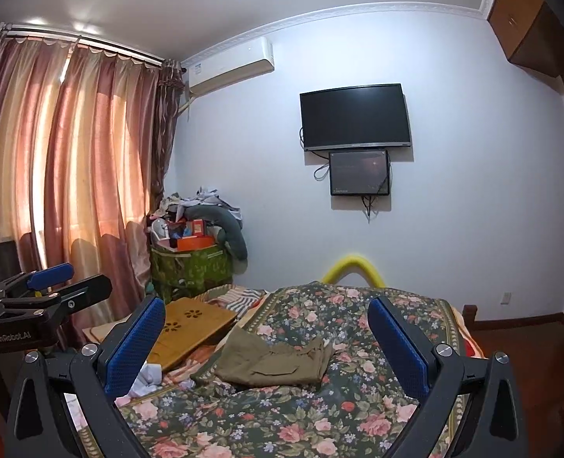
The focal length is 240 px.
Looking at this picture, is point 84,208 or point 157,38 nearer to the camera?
point 84,208

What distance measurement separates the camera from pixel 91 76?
117.3cm

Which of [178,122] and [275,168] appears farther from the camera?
[178,122]

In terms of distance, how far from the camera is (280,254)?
185.7 cm

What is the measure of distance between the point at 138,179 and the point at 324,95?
163.0cm

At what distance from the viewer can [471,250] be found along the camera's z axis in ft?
4.14

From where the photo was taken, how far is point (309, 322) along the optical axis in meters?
0.82

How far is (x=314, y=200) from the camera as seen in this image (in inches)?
66.74

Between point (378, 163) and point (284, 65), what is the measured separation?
3.554 feet

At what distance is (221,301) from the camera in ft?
3.70

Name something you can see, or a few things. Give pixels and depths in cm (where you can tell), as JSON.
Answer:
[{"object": "bedspread", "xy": [292, 441]}, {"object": "wooden lap desk", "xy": [191, 330], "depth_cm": 81.9}]

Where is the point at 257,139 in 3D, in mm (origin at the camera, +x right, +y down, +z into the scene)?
(-185, -708, 1809)

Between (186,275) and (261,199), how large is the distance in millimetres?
817

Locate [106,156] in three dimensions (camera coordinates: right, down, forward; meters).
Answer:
(-1.350, -0.577, 1.446)

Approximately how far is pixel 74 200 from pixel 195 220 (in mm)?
949

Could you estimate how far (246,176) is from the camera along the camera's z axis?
189.3 centimetres

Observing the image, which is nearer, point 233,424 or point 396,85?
point 233,424

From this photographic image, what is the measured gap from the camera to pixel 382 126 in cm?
136.3
